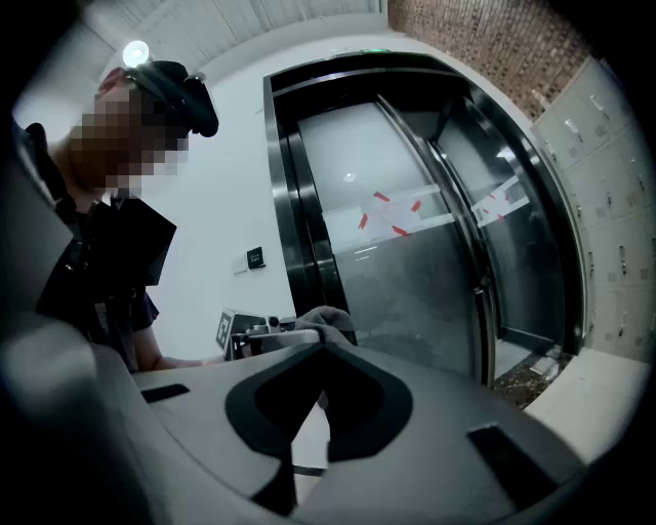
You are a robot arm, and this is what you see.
What is the distance between the camera and the surface at (393, 323)? Roughly is fine. Tell me briefly.
The camera sees the surface at (393, 323) at a depth of 0.71 m.

What is the distance between the camera and the surface at (329, 248)? Roughly is fine. Tell me briefly.
The camera sees the surface at (329, 248) at a depth of 0.80 m.

What is the distance between the camera and the surface at (414, 274)? Roughly is fine. Tell me briefly.
The camera sees the surface at (414, 274) at a depth of 0.72 m.

What is the distance between the camera and the surface at (407, 321)? Roughly is fine. Tell me briefly.
The camera sees the surface at (407, 321) at a depth of 0.70 m.

What is the distance between the camera and the surface at (446, 205)? Roughly is fine. Tell me briefly.
The camera sees the surface at (446, 205) at a depth of 0.72 m.

What is the distance between the camera and the surface at (296, 258)? Roughly is fine. Tell me briefly.
The camera sees the surface at (296, 258) at a depth of 0.60 m.

